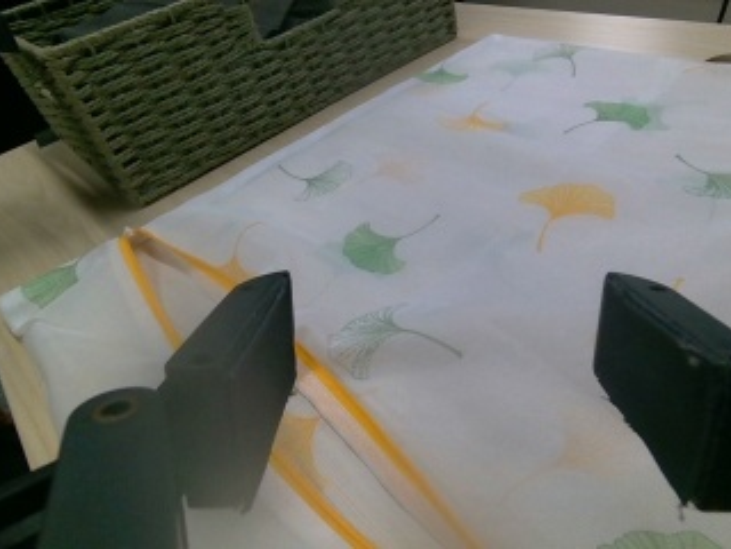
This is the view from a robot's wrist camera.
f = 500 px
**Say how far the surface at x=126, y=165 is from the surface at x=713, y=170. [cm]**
39.3 cm or so.

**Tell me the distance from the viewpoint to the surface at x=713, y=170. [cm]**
About 27.5 cm from the camera.

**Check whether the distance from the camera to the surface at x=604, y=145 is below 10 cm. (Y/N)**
N

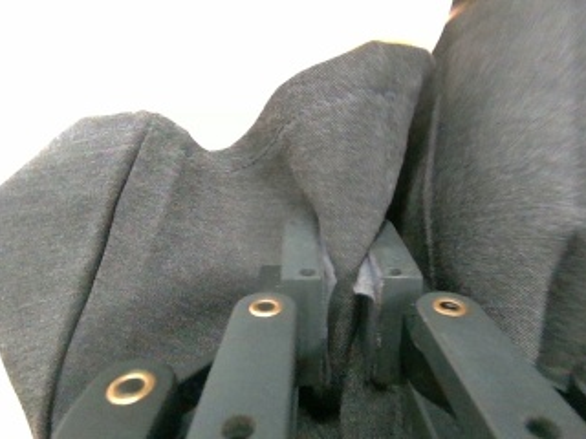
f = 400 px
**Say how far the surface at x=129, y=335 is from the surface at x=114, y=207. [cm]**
3.4 cm or so.

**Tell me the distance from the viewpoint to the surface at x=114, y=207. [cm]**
About 10.6 cm from the camera.

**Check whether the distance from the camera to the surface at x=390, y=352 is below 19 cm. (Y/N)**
Y

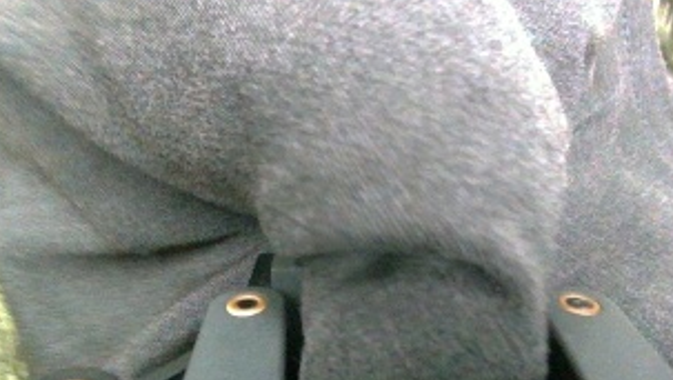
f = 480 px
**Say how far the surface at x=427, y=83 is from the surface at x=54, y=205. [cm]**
7.2 cm or so.

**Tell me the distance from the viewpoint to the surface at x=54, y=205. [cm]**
About 9.0 cm from the camera.

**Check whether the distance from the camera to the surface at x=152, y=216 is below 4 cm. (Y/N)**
N

